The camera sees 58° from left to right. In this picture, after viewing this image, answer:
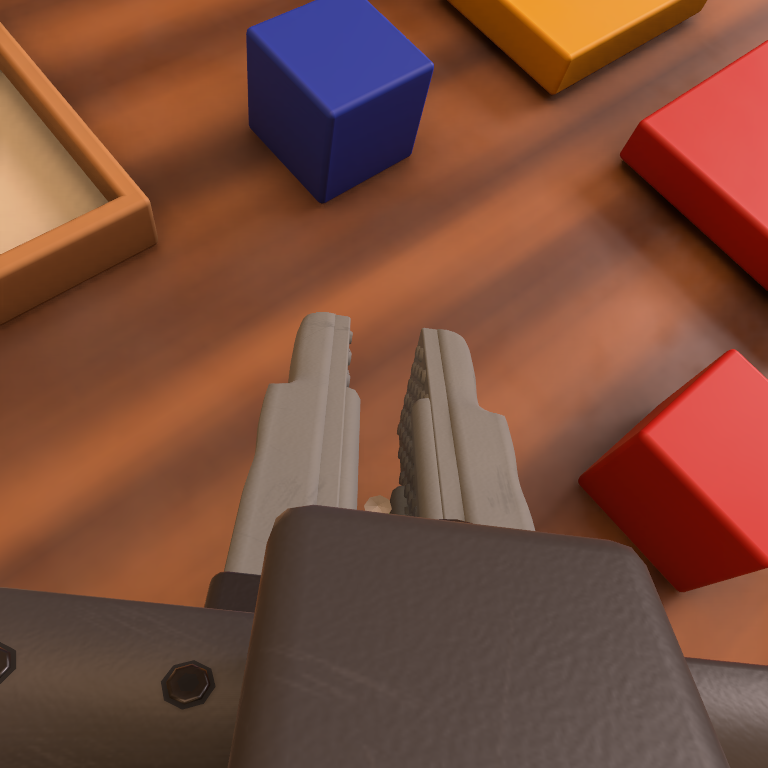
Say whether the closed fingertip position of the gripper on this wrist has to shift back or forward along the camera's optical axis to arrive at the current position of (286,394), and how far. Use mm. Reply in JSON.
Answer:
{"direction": "back", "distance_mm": 38}

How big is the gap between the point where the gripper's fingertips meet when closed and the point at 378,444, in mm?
56

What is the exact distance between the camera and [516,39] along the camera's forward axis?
0.279 meters

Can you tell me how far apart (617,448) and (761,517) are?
38mm

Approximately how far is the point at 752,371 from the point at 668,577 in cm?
6.4

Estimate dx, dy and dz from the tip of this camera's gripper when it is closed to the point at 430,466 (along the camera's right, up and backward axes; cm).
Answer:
(0.9, -1.6, 4.5)

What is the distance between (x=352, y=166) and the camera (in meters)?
0.238

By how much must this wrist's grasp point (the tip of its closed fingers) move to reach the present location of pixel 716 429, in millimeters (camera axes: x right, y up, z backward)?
(88, -14, -23)

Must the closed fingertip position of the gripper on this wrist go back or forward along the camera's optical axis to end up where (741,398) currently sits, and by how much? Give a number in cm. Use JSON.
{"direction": "forward", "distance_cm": 2.9}

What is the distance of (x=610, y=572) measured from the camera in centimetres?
5.5

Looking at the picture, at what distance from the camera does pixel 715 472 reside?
0.176 m

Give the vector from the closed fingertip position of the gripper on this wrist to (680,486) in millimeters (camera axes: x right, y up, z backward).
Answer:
(77, -28, -18)

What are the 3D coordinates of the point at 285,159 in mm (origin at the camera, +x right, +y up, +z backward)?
(-35, 79, -246)

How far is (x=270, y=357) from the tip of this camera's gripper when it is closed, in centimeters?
6.8

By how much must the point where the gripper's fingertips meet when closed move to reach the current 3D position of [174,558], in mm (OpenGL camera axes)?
(-55, -49, -29)

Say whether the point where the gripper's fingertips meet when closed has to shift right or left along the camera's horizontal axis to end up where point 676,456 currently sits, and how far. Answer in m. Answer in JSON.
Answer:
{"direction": "right", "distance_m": 0.076}

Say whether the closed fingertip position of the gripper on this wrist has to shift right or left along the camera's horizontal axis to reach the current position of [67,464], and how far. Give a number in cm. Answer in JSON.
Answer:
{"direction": "left", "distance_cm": 8.6}

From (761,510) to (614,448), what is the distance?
0.041 m

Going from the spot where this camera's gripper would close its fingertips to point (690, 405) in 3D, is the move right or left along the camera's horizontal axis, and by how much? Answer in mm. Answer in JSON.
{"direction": "right", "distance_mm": 83}

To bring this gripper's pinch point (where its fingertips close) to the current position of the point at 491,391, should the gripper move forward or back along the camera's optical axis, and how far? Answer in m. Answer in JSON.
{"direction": "forward", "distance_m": 0.066}
